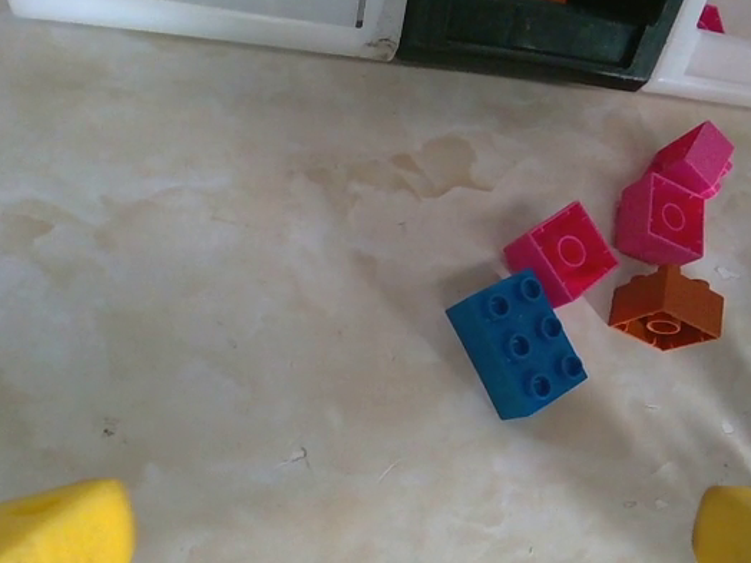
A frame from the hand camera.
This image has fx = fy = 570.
For the blue lego at <528, 366> to have a larger x coordinate than the pink brick at <697, 162>, which way must the x-axis increase across the image: right or left? Format: JSON

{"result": "left"}

Which side of the blue lego at <528, 366> is the midpoint between the pink brick at <697, 162> and the blue lego at <528, 366>, right or left? Format: JSON

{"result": "right"}

